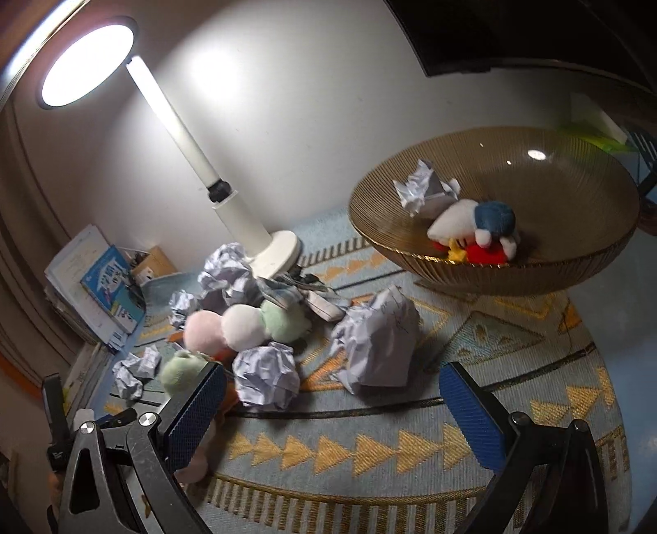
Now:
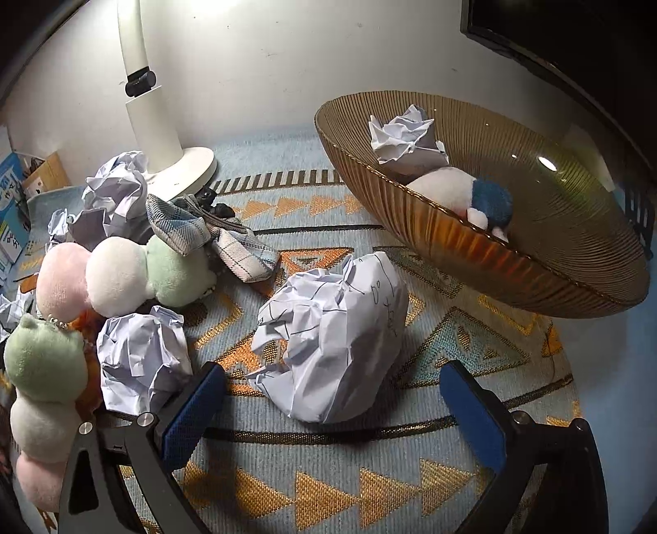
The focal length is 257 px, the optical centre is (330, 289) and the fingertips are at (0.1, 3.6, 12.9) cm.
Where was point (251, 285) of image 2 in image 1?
[332, 323]
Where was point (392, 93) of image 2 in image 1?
[407, 152]
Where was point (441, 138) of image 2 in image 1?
[451, 175]
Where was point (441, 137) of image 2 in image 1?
[450, 174]
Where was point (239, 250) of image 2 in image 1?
[322, 302]
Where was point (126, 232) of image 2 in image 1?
[244, 300]
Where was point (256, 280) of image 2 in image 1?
[335, 319]
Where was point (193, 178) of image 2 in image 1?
[284, 257]
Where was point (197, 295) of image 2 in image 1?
[300, 335]
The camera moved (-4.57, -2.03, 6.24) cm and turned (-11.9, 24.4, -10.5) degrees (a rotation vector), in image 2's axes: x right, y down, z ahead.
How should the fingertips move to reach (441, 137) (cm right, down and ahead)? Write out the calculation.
In image 1: (450, 174)
Lens distortion: too large to triangulate
Depth by eye ≈ 21.9 cm
Right of the camera ≈ 11.7 cm
Down from the camera ≈ -16.1 cm
From the fingertips = (right, down, depth) - fingertips = (11.7, -16.1, 21.9) - (0.1, 3.6, 12.9) = (11.6, -19.7, 9.0) cm
Between the fingers? no
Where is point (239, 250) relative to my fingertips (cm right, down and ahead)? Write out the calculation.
In image 1: (322, 302)
Lens distortion: too large to triangulate
Depth by eye ≈ 13.8 cm
Right of the camera ≈ -5.2 cm
Down from the camera ≈ -2.2 cm
From the fingertips = (right, down, depth) - fingertips = (-5.2, -2.2, 13.8) - (0.1, 3.6, 12.9) = (-5.3, -5.8, 0.9) cm
Between the fingers? no
